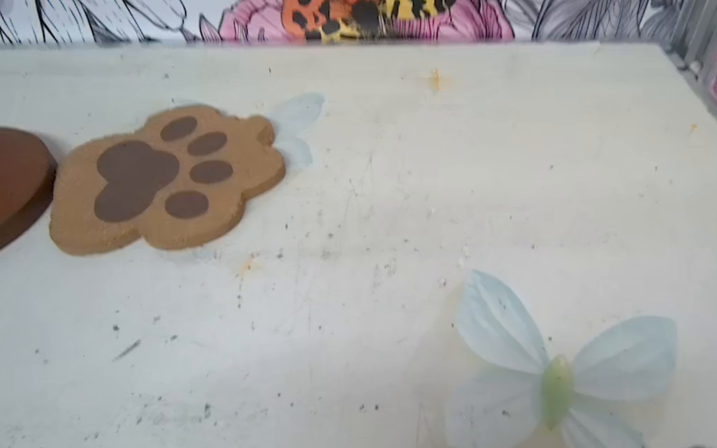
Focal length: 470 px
Q1. Tell me the distance between the camera and the spot at (x=679, y=66).
1) 8.2 cm 2) 21.4 cm 3) 34.4 cm 4) 13.3 cm
A1. 3

Q2. Tell me the distance between the camera and the spot at (x=467, y=189).
1) 27.6 cm 2) 4.7 cm 3) 8.5 cm 4) 15.3 cm
A2. 1

Q3. Tell me the distance between the camera and the spot at (x=587, y=249).
1) 5.7 cm 2) 2.8 cm 3) 23.7 cm 4) 11.7 cm
A3. 3

Q4. Tell me the distance between the camera and the spot at (x=309, y=431).
1) 19.6 cm 2) 37.1 cm
A4. 1

